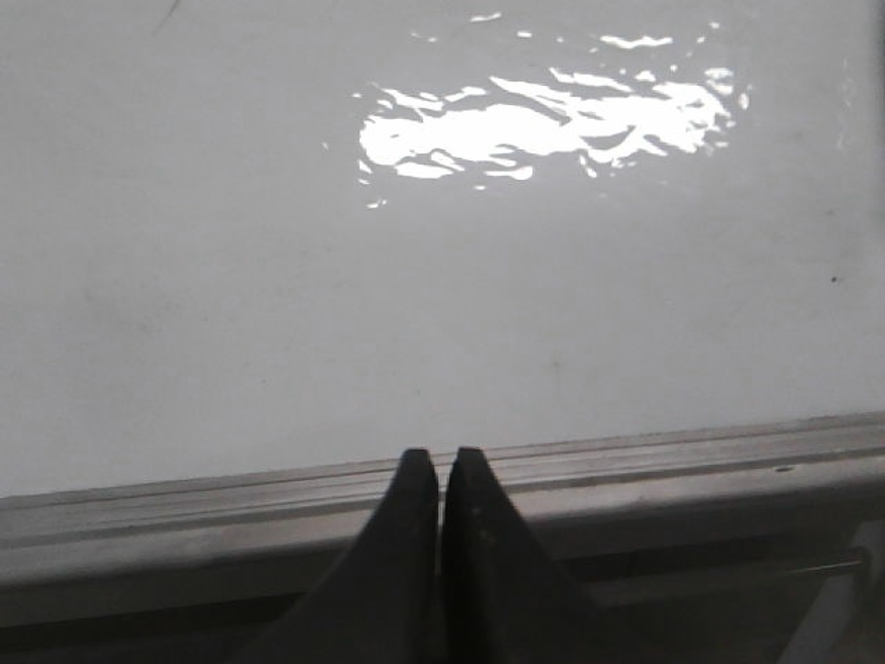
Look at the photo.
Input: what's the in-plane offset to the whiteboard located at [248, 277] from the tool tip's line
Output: 1.8 inches to the left; 0.8 inches up
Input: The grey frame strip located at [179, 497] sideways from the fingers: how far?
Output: 2.3 inches to the left
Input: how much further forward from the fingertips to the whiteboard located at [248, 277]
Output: Roughly 2.4 inches
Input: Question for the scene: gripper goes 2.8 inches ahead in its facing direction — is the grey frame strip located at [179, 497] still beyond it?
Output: No
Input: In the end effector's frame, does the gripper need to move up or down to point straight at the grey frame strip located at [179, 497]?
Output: Down
